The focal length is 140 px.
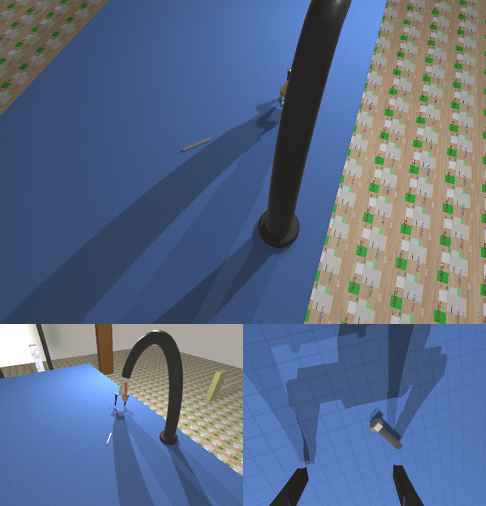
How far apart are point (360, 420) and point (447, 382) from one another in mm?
79

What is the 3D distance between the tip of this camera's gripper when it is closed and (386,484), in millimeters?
50

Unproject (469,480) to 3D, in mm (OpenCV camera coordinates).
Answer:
(117, 73, 156)

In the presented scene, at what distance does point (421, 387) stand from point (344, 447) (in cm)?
7.8

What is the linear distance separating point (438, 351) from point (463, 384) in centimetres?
3.9

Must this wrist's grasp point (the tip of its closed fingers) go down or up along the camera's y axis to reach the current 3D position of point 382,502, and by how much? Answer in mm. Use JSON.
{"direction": "down", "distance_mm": 45}

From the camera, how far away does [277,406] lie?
0.091 meters

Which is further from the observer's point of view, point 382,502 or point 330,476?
point 382,502

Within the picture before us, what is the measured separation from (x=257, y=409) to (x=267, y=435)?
19 mm

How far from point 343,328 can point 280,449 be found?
0.093 metres

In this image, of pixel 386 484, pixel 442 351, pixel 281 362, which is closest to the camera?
pixel 281 362

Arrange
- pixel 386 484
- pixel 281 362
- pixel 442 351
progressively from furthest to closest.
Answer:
1. pixel 386 484
2. pixel 442 351
3. pixel 281 362

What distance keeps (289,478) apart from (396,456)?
89 mm

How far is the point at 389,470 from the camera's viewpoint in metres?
0.127

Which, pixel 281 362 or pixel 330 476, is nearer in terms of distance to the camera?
pixel 281 362

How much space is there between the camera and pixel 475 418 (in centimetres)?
13.3

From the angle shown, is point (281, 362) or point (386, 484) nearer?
point (281, 362)

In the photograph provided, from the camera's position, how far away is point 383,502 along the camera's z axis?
0.136 meters

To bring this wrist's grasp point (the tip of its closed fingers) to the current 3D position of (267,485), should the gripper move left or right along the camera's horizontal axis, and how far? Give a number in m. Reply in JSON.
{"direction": "left", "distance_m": 0.063}

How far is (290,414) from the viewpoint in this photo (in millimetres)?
94

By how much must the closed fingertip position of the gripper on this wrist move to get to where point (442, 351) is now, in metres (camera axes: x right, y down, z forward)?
(0.070, -0.089, 0.008)

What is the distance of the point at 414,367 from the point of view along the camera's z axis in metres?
0.105

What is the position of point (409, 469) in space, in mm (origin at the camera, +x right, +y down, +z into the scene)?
(43, 52, 132)

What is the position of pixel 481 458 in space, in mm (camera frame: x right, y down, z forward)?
(126, 47, 151)

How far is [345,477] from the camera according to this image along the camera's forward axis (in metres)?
0.118

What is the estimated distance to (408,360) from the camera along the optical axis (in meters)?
0.103

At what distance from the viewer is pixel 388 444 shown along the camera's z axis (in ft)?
0.389
